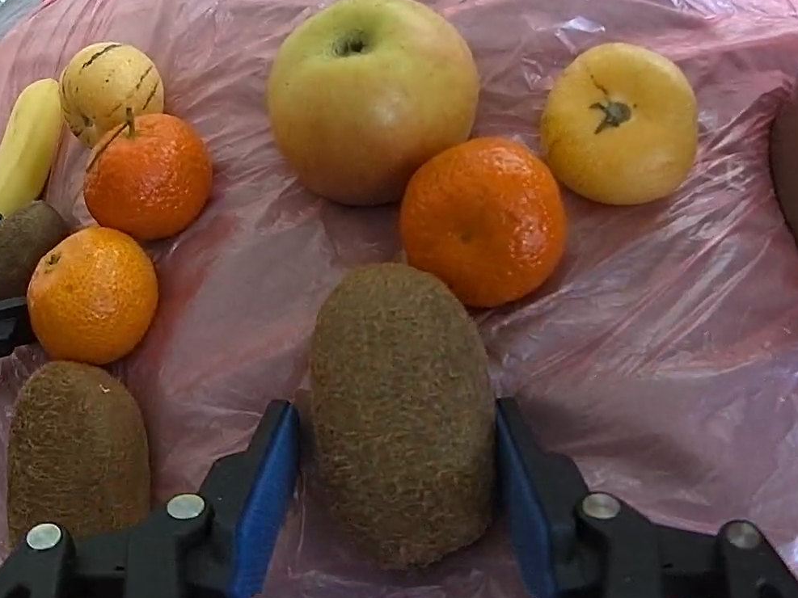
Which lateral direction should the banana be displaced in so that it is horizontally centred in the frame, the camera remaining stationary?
right
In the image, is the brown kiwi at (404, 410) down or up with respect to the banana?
down
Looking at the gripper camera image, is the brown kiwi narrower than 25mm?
no
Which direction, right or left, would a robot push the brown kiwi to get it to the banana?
left
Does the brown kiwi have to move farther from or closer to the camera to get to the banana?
farther
